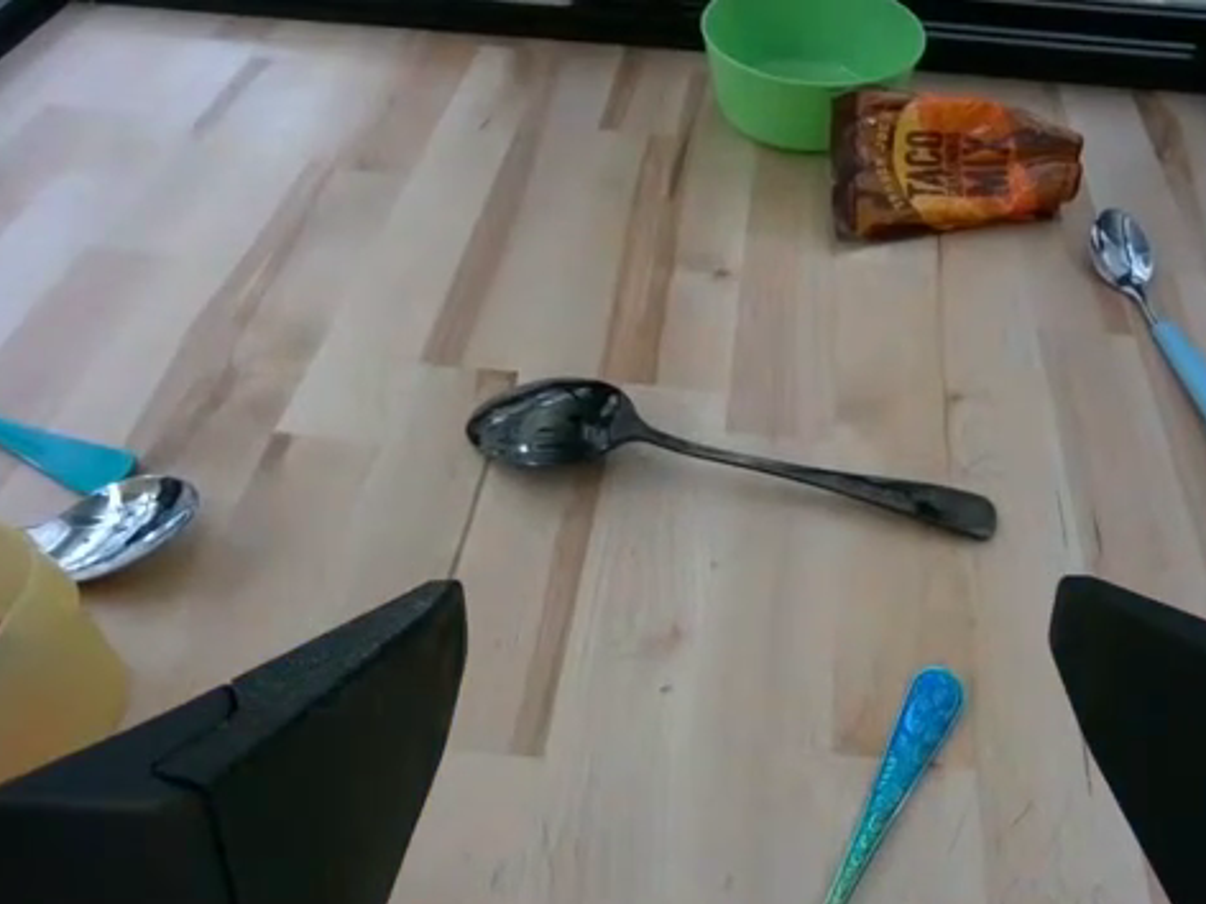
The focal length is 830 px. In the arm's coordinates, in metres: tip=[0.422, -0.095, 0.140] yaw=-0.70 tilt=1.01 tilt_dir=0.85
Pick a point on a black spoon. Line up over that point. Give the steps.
Black spoon: at (716, 460)
Spot straight below the gripper: (700, 870)
Offset right in the image: about 0.007 m
Offset up in the image: about 0.143 m
Image right, in the arm's axes = (cos(yaw), sin(yaw)) = (cos(-0.70), sin(-0.70)) = (0.765, -0.644)
Image up, in the arm's axes = (-sin(yaw), cos(yaw)) = (0.644, 0.765)
Move = offset right * image right + offset up * image up = 0.007 * (0.765, -0.644) + 0.143 * (0.644, 0.765) = (0.097, 0.105) m
Target = tip + move = (0.422, -0.095) + (0.097, 0.105) = (0.519, 0.010) m
Distance to move = sqrt(0.097^2 + 0.105^2) = 0.143 m
Lined up before the move (within 0.02 m)? 0.143 >= 0.02, so no
